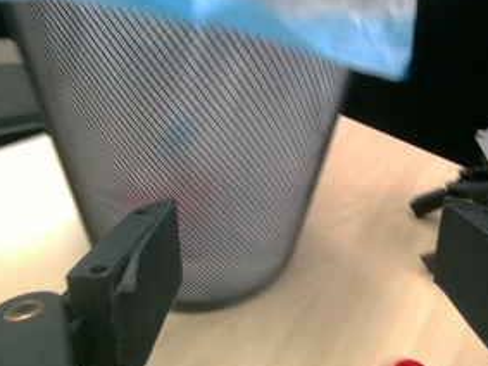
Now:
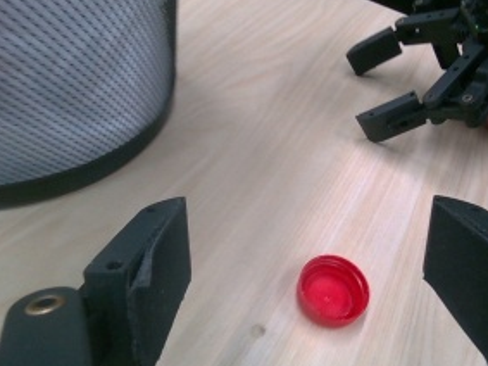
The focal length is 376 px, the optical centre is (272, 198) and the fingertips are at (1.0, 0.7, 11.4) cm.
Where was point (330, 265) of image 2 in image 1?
out of view
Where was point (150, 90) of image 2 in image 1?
[283, 235]
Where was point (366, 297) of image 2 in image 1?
out of view
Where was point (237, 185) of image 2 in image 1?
[341, 304]
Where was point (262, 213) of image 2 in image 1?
[359, 324]
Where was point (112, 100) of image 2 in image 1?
[258, 242]
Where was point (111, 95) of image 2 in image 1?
[258, 239]
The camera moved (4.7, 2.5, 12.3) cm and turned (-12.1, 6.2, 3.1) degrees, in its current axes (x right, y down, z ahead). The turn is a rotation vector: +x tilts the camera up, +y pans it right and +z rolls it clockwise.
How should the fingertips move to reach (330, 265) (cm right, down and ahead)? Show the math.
Match in image 1: out of view, so can't triangulate
Depth ≈ 18.3 cm
Right of the camera = (x - centre x) × depth / focal length = (330 - 272) × 18.3 / 376 = 2.8 cm
Down from the camera = (y - centre y) × depth / focal length = (265 - 198) × 18.3 / 376 = 3.3 cm
From the fingertips = (right, down, depth) - fingertips = (2.8, 3.3, 18.3) - (1.0, 0.7, 11.4) = (1.8, 2.6, 6.9) cm
Would closing now pinch that exact spot? no
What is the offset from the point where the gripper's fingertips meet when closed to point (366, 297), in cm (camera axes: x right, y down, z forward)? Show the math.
Match in image 1: out of view, so can't triangulate
Depth ≈ 17.4 cm
Right of the camera = (x - centre x) × depth / focal length = (366 - 272) × 17.4 / 376 = 4.3 cm
Down from the camera = (y - centre y) × depth / focal length = (297 - 198) × 17.4 / 376 = 4.6 cm
From the fingertips = (right, down, depth) - fingertips = (4.3, 4.6, 17.4) - (1.0, 0.7, 11.4) = (3.3, 3.9, 6.0) cm
Would closing now pinch that exact spot? no
